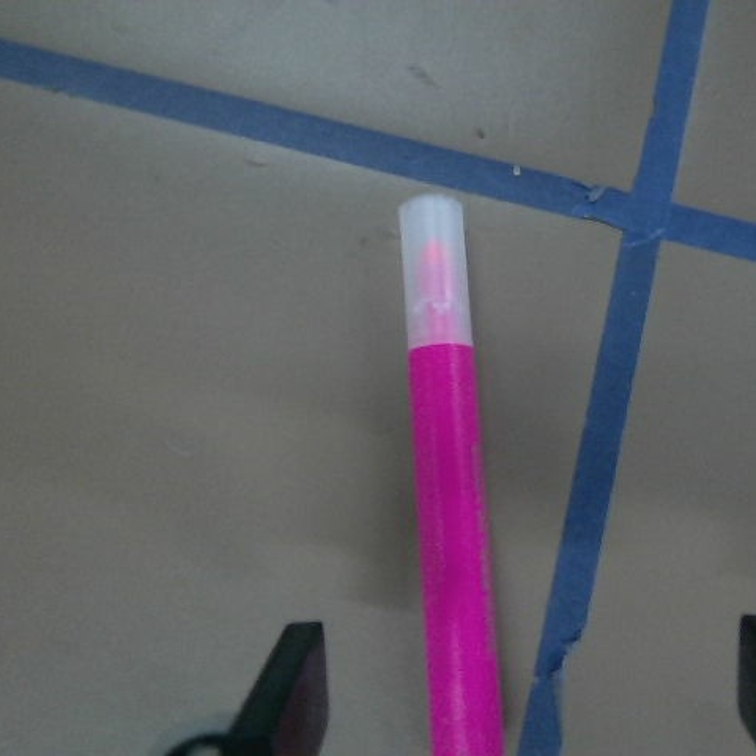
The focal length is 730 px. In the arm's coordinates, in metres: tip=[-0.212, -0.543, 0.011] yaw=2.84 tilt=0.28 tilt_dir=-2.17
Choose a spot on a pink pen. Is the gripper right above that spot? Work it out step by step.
Pink pen: pixel (462, 660)
Spot straight below the gripper: (520, 631)
Error right in the picture: about -0.014 m
Error up in the picture: about -0.003 m
Picture right, in the arm's axes = (cos(yaw), sin(yaw)) = (cos(2.84), sin(2.84)) = (-0.955, 0.297)
Picture up, in the arm's axes = (-sin(yaw), cos(yaw)) = (-0.297, -0.955)
Move = error right * picture right + error up * picture up = -0.014 * (-0.955, 0.297) + (-0.003) * (-0.297, -0.955) = (0.014, -0.001) m
Goal = tip + move = (-0.212, -0.543) + (0.014, -0.001) = (-0.198, -0.544) m
Distance to move = sqrt(0.014^2 + (-0.001)^2) = 0.014 m
Lined up (within 0.02 m)? 0.014 < 0.02, so yes
